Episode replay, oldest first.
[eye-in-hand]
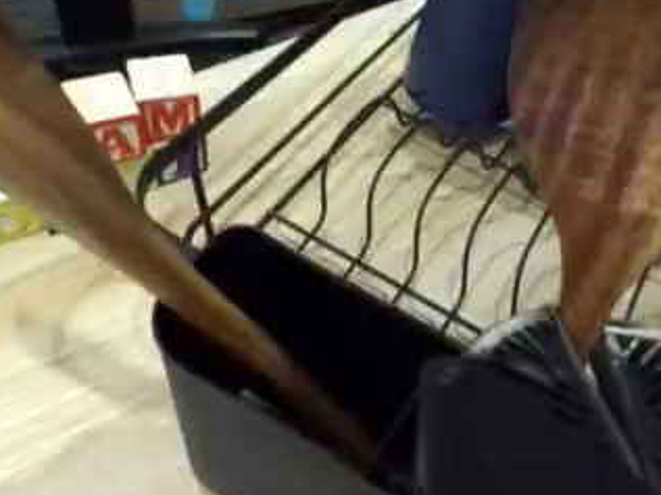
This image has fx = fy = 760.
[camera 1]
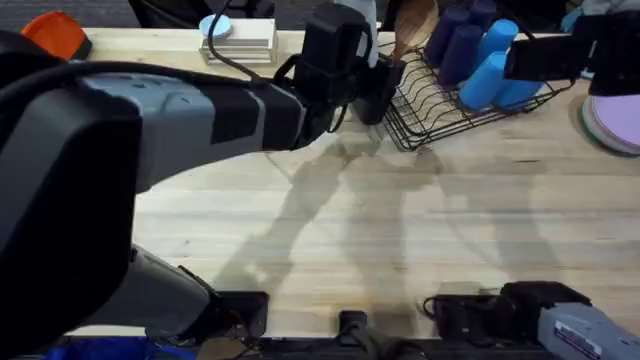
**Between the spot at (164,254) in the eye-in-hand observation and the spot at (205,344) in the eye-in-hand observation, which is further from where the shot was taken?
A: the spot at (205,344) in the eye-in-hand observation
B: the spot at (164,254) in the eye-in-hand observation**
A: the spot at (205,344) in the eye-in-hand observation

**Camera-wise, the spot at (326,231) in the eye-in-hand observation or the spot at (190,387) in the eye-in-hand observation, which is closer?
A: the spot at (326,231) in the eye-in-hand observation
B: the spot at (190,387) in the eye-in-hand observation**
B: the spot at (190,387) in the eye-in-hand observation

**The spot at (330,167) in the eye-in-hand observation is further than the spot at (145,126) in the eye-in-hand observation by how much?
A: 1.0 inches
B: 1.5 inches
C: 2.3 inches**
C: 2.3 inches

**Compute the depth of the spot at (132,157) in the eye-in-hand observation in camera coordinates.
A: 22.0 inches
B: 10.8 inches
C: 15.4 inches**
C: 15.4 inches

